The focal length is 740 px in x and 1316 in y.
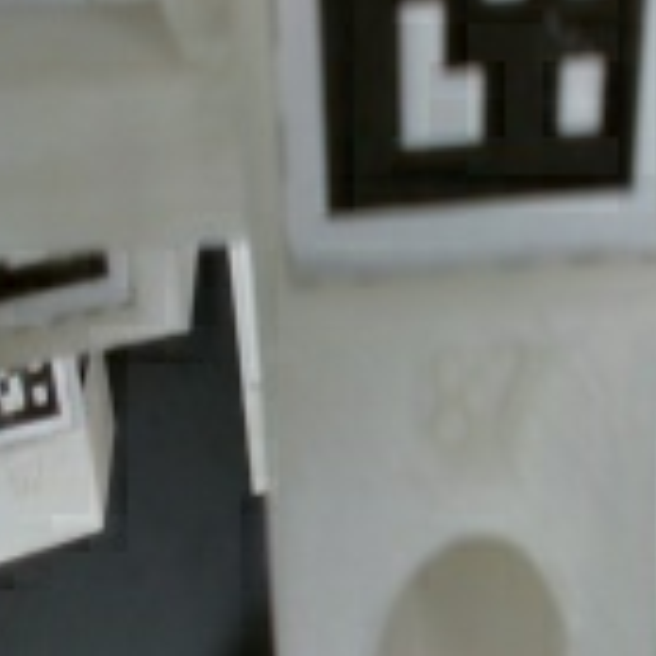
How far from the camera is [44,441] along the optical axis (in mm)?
178

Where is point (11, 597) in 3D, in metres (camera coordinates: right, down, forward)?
(-0.094, 0.045, 0.233)

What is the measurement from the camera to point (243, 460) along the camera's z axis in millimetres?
229

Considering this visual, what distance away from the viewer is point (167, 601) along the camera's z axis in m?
0.238

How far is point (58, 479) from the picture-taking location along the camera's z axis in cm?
17.9

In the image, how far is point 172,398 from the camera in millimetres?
222

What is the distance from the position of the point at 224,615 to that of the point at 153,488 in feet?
0.110

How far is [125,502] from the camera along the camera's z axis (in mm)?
229

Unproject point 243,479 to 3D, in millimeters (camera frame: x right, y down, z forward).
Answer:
(-26, 26, 230)

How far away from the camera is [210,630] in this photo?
24.2 cm

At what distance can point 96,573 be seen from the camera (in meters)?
0.234

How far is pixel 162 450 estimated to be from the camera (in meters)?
0.226

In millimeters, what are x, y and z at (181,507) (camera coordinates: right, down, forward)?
(-44, 31, 231)
